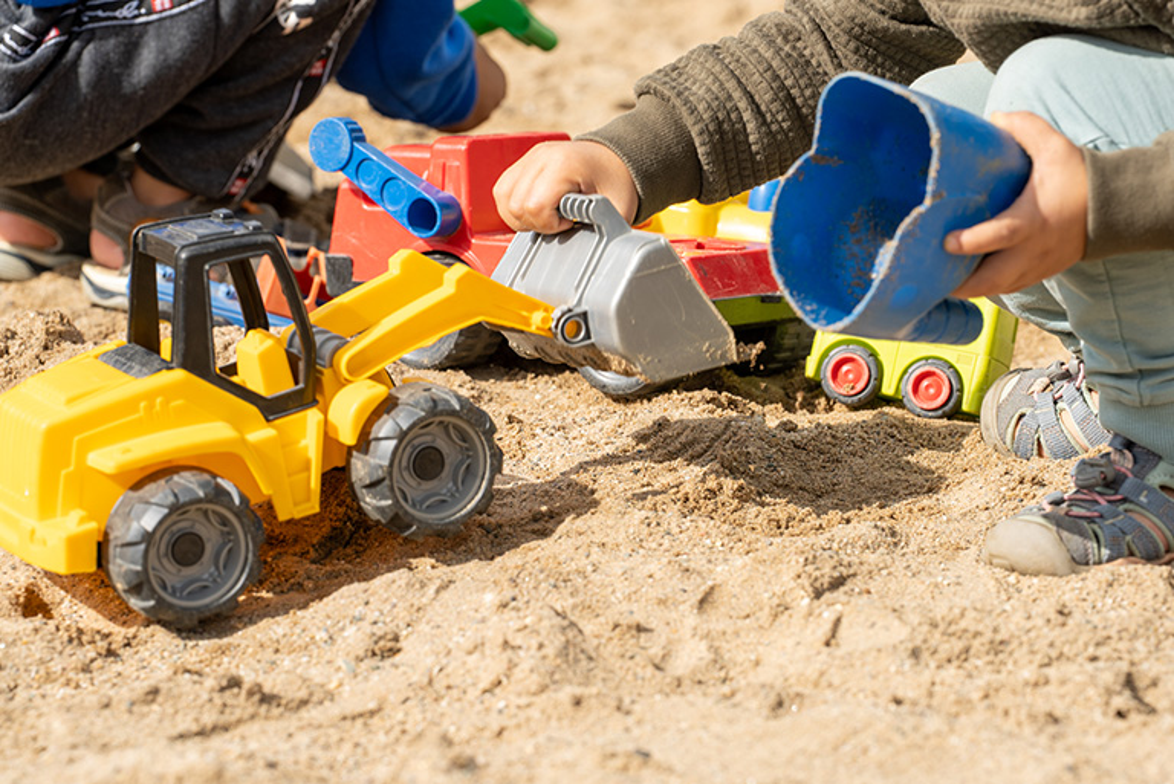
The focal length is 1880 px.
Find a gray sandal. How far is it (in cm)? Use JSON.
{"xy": [1040, 413], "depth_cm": 95.7}
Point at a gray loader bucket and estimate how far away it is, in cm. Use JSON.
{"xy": [616, 298], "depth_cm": 83.5}
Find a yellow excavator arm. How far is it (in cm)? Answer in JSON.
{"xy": [421, 312], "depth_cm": 84.0}
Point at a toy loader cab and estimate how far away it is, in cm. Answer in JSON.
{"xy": [196, 315], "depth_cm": 79.6}
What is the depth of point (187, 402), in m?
0.790
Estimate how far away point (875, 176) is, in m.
0.801
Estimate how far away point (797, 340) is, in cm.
110.9
